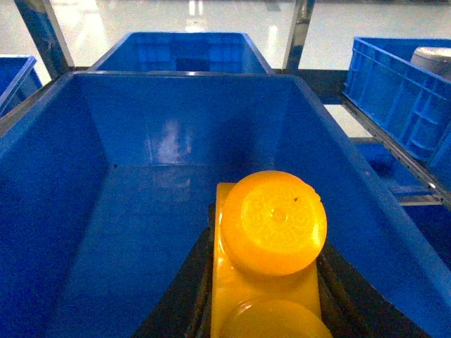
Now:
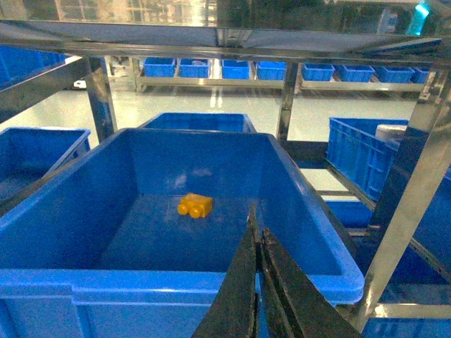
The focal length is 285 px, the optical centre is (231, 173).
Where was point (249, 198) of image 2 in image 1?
[263, 163]
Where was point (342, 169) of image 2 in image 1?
[367, 109]
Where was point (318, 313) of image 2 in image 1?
on the gripper
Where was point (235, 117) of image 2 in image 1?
[232, 37]
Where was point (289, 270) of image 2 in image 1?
on the gripper
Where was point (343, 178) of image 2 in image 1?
[368, 121]
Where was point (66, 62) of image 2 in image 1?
out of view
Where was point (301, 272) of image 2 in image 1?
on the gripper
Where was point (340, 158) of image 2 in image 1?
[366, 94]
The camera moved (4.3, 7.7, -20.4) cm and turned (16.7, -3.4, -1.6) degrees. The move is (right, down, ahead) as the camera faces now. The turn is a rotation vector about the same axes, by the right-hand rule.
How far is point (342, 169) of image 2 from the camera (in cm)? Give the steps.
In image 1: (367, 109)
Lens distortion: small
Corrected for the turn = (367, 109) rotated by (-16.7, 3.4, 1.6) degrees = (386, 197)
Parallax in x = 386 - 342 = 44 px
Pixels from centre = 386 - 231 = 155 px
Depth = (focal length · move right - pixels from centre · move ahead) / parallax = (285 · 4.3 - 155 · (-20.4)) / 44 = (1225.5 - (-3162)) / 44 = 4387.5 / 44 = 99.7 cm
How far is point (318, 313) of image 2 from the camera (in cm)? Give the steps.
In image 1: it moves with the camera, so can't triangulate
Depth by eye ≈ 6.5 cm
